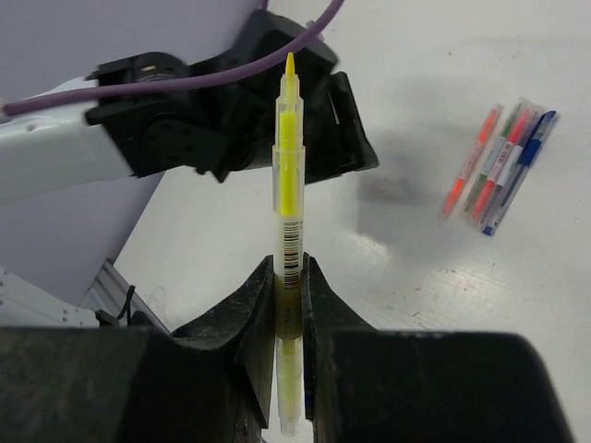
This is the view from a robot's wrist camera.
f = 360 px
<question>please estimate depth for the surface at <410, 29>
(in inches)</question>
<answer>21.1 inches</answer>
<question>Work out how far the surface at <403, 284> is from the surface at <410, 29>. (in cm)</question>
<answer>38.1 centimeters</answer>
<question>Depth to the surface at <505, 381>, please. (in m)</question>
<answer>0.031 meters</answer>
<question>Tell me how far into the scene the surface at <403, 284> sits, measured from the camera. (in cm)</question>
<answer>41.2 centimeters</answer>
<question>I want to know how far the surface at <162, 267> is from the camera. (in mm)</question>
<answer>671 millimeters</answer>
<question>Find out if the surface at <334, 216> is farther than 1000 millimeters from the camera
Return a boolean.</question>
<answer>False</answer>
